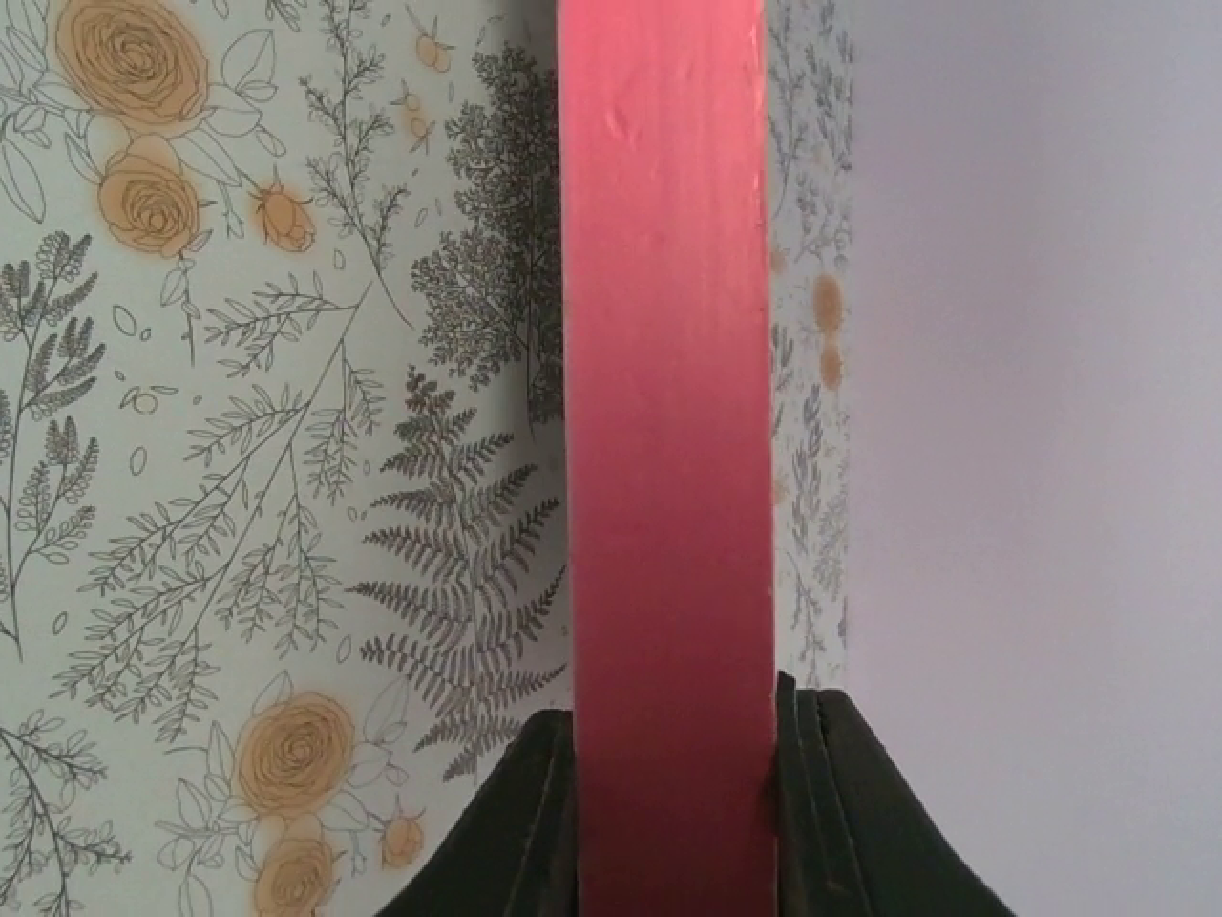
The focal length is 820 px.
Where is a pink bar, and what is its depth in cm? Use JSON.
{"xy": [665, 256], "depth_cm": 7.6}
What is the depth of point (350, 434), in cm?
28.0
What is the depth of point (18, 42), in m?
0.209
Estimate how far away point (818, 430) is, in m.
0.529
